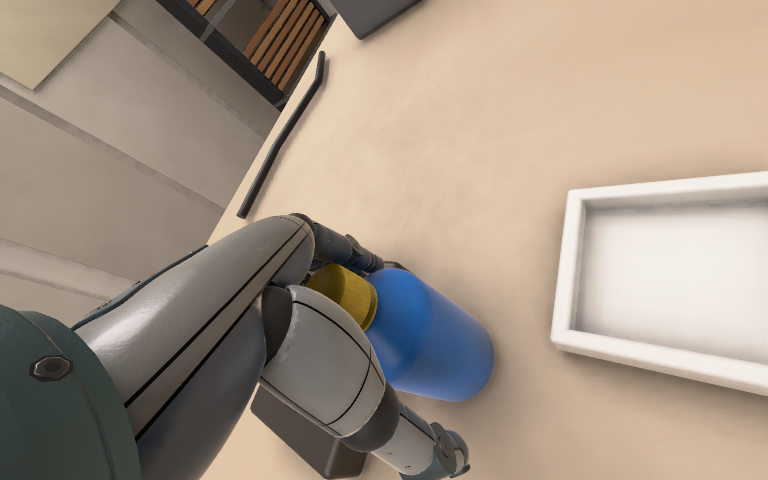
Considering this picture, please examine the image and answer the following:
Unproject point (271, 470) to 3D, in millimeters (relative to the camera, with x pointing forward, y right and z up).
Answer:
(288, -110, -225)

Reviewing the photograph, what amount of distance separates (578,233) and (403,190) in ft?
0.681

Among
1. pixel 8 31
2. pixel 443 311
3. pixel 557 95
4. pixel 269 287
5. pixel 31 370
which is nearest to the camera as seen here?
pixel 31 370

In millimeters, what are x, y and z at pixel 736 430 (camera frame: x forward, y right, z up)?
(136, 162, -88)

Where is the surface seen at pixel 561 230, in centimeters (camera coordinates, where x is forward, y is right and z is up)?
(22.6, 13.6, 0.7)

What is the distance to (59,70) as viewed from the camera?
60.82 inches

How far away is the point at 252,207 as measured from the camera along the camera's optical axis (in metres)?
0.667

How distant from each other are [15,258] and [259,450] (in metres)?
2.071

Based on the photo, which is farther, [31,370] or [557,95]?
[557,95]

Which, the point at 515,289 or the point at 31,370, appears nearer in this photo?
the point at 31,370

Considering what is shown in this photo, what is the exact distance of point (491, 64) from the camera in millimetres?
375

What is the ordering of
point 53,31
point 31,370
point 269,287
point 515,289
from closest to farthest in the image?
point 31,370
point 269,287
point 515,289
point 53,31

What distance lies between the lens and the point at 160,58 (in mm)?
1860

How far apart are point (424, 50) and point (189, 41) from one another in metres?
2.246

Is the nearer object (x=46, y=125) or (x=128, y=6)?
(x=46, y=125)

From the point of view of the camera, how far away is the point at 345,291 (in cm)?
13.0

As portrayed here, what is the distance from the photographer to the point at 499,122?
319 millimetres

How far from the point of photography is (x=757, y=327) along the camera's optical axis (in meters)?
0.141

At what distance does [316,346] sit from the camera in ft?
0.255

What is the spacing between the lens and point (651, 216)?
7.38 inches

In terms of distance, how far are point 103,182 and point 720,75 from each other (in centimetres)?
234.8

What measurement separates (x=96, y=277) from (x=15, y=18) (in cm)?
132.1

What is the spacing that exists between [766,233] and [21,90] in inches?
97.71
